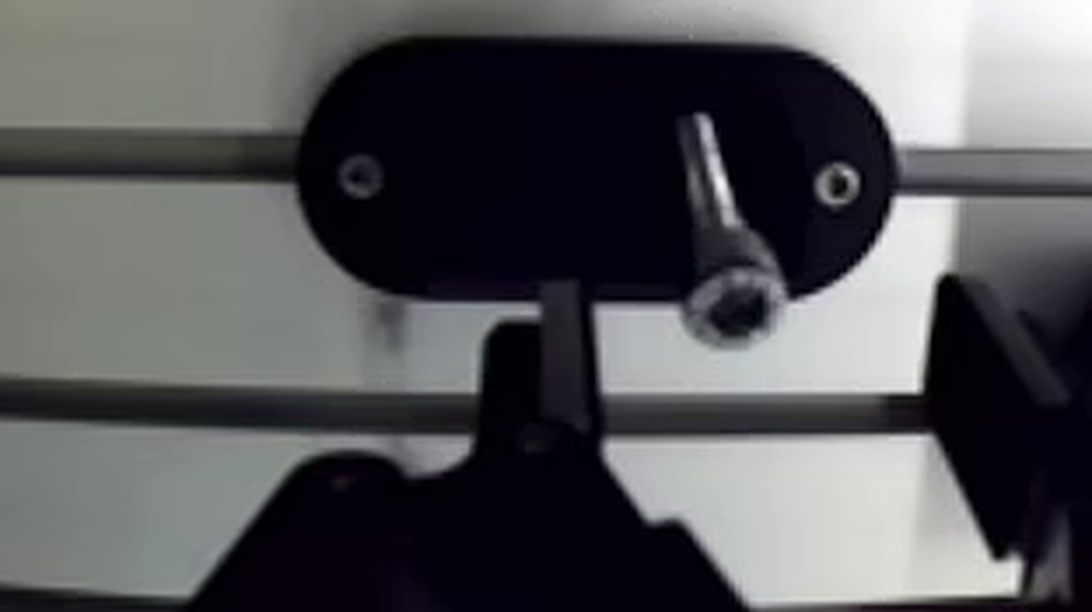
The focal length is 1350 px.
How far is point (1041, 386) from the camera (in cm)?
14.4
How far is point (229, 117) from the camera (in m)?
0.23
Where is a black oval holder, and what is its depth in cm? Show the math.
Position in the image: (600, 169)
Edges: (295, 169), (894, 169)
Apparent size = 894 - 295 = 599 px
True size ~ 10.4 cm
Depth = focal length * true size / apparent size = 1350 * 10.4 / 599 = 23.4 cm
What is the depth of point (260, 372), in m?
0.25
